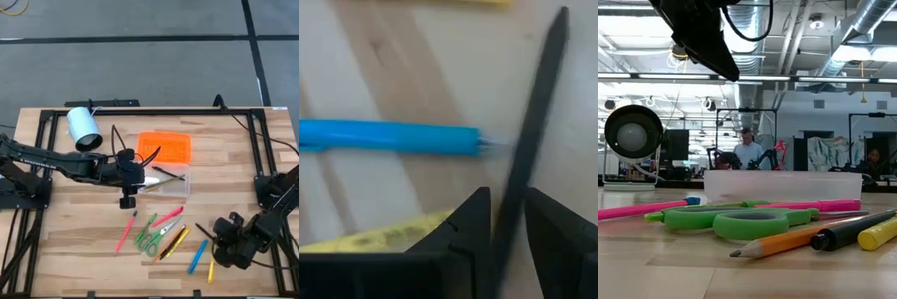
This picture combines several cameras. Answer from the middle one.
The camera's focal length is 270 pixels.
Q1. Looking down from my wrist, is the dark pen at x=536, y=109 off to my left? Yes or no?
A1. no

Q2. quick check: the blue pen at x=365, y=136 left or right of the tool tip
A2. left

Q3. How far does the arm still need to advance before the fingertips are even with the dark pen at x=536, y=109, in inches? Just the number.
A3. 1.0

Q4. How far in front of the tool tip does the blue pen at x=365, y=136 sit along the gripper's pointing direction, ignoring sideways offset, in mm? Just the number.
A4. 27

